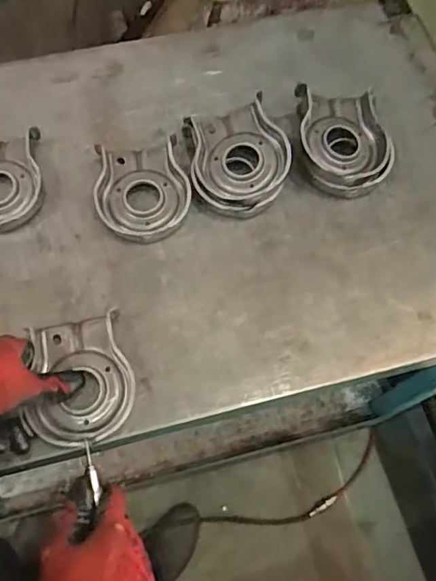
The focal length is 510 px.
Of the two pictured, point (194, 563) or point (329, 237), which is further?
point (194, 563)

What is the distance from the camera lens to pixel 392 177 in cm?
59.7

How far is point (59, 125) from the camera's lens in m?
0.628

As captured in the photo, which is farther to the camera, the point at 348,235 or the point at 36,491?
the point at 36,491

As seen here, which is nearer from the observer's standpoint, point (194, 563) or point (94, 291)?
point (94, 291)

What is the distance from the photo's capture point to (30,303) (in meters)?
0.533

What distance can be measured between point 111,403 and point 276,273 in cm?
22.0

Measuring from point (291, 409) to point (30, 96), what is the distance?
76.7 centimetres

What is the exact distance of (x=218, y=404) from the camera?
494 millimetres

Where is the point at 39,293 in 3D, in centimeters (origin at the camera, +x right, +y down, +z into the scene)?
(-19.0, 0.3, 53.8)

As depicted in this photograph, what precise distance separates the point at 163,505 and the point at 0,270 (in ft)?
2.541

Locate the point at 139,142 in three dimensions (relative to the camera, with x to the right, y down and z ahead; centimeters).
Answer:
(-9.5, -17.9, 62.0)

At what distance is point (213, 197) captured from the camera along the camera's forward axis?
560 mm

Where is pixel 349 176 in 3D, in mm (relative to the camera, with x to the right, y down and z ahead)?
(147, -128, 574)

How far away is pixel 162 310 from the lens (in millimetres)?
535

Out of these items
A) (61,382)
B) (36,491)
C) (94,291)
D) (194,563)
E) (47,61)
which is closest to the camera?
(61,382)

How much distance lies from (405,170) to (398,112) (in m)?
0.084

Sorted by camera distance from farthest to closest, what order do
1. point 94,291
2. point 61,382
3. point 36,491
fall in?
point 36,491
point 94,291
point 61,382

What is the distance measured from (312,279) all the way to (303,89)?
225 millimetres

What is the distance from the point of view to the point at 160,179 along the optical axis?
58.5cm

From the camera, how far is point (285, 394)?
19.58 inches

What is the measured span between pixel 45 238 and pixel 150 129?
18.9 cm

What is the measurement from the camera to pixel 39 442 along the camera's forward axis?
46.7 centimetres
